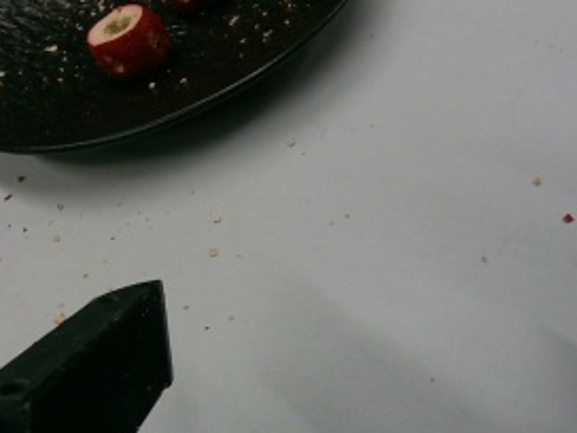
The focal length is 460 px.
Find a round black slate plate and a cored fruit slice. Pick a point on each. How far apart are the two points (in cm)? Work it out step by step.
Round black slate plate: at (28, 100), depth ≈ 19.7 cm
Cored fruit slice: at (128, 37), depth ≈ 18.0 cm
Offset across the image ≈ 5.5 cm
Depth offset = 19.7 - 18.0 = 1.7 cm
Straight-line distance = sqrt(offset across the image^2 + depth offset^2) = sqrt(5.5^2 + 1.7^2) = 5.8 cm
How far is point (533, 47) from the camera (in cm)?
16.9
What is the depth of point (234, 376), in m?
0.125
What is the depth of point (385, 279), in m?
0.131
